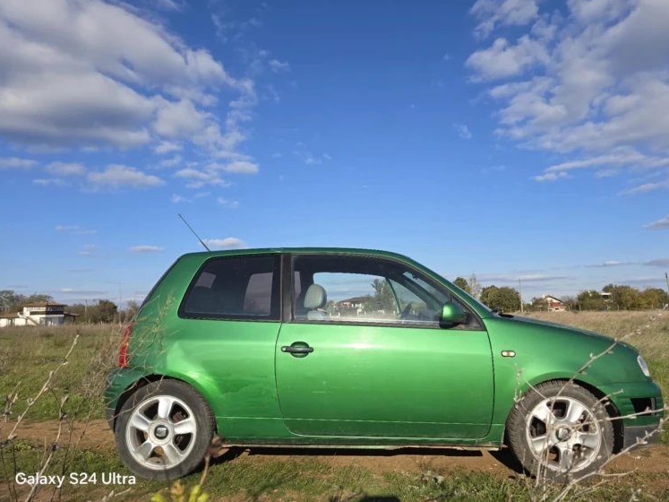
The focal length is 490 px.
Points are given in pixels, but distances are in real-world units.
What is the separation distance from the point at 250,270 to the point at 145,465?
171 centimetres

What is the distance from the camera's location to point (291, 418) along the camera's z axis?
12.2 ft

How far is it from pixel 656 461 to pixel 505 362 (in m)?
1.66

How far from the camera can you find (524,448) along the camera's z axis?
140 inches

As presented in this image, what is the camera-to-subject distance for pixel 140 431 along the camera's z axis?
380 centimetres

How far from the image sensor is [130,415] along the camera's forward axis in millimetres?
3772

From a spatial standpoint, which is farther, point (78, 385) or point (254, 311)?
point (78, 385)

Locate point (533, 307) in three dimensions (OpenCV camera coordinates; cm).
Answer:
(1907, 549, 4641)

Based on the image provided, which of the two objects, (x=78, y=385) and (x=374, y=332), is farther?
(x=78, y=385)

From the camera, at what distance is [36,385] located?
26.8 ft

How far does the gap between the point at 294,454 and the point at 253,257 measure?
179cm

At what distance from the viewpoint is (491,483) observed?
3452mm

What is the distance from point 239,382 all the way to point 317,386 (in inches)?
23.8

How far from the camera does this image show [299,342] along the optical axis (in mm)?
3746

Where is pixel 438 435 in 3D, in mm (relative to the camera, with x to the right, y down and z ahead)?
(787, 1397, 3670)

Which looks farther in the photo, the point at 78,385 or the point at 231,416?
the point at 78,385

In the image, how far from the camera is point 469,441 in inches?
144

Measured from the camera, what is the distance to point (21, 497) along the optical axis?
3345 mm

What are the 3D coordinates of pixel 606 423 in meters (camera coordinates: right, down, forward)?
(2.02, 1.28, 3.58)

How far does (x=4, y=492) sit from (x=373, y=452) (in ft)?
9.31

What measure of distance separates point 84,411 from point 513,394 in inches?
209
